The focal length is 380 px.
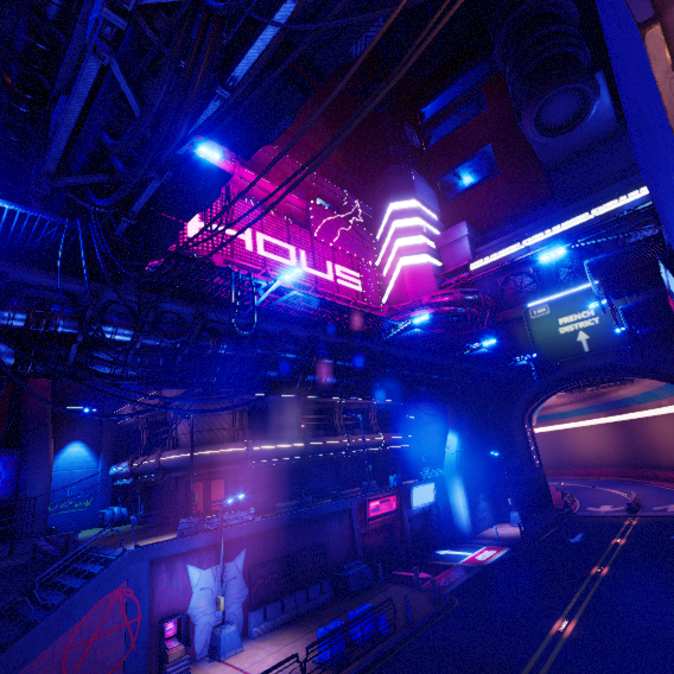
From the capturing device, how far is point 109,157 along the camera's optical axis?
8.33 metres

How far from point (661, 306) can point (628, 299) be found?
37.3ft

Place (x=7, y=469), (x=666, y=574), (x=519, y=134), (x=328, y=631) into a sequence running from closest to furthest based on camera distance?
(x=328, y=631), (x=666, y=574), (x=7, y=469), (x=519, y=134)

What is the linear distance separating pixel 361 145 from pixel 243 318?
55372 millimetres

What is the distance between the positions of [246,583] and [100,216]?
654 inches

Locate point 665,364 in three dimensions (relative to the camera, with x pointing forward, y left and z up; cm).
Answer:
(2769, -2430, -208)

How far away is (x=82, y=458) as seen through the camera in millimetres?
30614

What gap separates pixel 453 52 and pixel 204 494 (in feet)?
241

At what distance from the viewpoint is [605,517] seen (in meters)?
31.0

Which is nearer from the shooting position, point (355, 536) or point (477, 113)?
point (355, 536)

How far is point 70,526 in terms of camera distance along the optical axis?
28.8m

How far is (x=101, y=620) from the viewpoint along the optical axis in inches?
528

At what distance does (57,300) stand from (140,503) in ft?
75.6

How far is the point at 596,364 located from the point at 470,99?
42.4 m

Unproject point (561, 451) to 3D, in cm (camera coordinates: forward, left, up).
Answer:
(6401, -3848, -1963)

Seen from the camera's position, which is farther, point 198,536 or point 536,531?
point 536,531

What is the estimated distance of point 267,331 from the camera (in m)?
14.9

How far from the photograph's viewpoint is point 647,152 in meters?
6.98

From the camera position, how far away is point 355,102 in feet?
191

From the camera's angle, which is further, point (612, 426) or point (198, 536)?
point (612, 426)

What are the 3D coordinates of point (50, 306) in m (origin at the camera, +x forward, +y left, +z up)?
(10.35, 7.70, 0.80)

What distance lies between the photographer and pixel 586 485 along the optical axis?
1970 inches

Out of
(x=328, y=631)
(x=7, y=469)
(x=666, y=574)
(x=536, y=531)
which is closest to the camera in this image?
(x=328, y=631)
